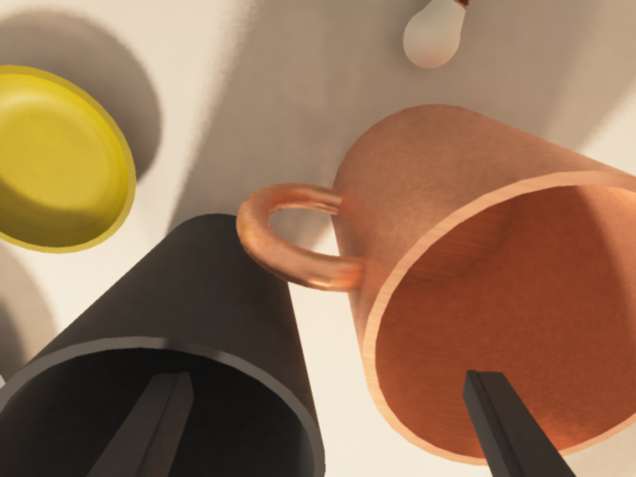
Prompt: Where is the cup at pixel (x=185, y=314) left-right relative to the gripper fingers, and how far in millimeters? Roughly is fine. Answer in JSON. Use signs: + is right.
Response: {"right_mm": -35}

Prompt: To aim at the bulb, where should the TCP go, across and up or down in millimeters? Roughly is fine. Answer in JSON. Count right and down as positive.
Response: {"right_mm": 38, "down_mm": -76}

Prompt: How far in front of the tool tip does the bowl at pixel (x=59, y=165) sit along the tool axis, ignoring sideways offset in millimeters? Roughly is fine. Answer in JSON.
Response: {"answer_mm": 97}

